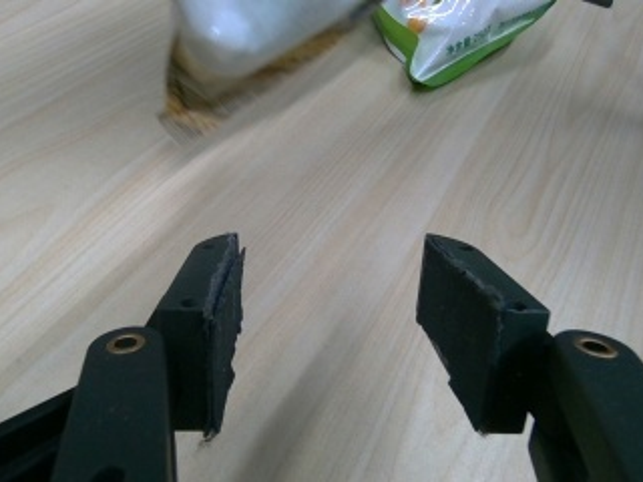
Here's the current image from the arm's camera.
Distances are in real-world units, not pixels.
- est. distance the spot at pixel column 348, row 147 to the spot at pixel column 165, row 39: 130 mm
- est. distance the spot at pixel column 362, row 352 to the spot at pixel column 284, row 159: 97 mm
- est. distance the spot at pixel column 153, row 123 to the spot at pixel column 63, row 69: 66 mm
- the spot at pixel column 63, row 69 depth from viewpoint: 221 mm
- far object the spot at pixel column 165, row 39 vs the spot at pixel column 284, row 159: the spot at pixel column 165, row 39
